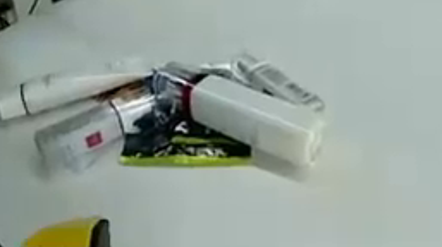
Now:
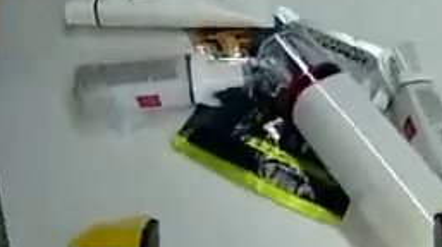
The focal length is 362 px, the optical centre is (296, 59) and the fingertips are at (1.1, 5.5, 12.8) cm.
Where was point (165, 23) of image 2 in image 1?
[75, 97]
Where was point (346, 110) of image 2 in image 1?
[224, 95]
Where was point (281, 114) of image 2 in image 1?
[182, 117]
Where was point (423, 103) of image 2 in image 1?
[269, 77]
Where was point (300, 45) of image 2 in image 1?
[176, 73]
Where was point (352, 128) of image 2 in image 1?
[231, 99]
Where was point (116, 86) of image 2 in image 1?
[69, 134]
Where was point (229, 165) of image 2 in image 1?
[165, 158]
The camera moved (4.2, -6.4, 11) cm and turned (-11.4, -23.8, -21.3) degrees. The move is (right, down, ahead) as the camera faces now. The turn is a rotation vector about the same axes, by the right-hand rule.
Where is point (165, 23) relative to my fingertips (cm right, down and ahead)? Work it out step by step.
Same point in image 1: (75, 97)
Lens distortion: too large to triangulate
Estimated depth: about 28.9 cm
Right of the camera: about -10.9 cm
Down from the camera: about -3.0 cm
From the fingertips = (right, down, depth) - fingertips = (-10.9, -3.0, 28.9) - (1.1, 5.5, 12.8) = (-12.0, -8.5, 16.1) cm
Between the fingers? no
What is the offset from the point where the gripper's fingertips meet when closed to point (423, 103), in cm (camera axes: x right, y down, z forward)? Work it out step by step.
Same point in image 1: (269, 77)
Lens distortion: small
Without the rotation = (269, 77) rotated by (11.4, 23.8, 21.3) degrees = (431, 22)
Shift in y = 22 - 103 = -81 px
Pixels from centre = 22 - 59 = -37 px
Depth = (focal length * move down - pixels from centre * move ahead) / shift = (362 * (-6.4) - (-37) * 11) / (-81) = (-2316.8 - (-407)) / (-81) = -1909.8 / (-81) = 23.6 cm
Right of the camera: about 8.8 cm
Down from the camera: about 3.1 cm
From the fingertips = (right, down, depth) - fingertips = (8.8, 3.1, 23.6) - (1.1, 5.5, 12.8) = (7.7, -2.4, 10.8) cm
Between the fingers? no
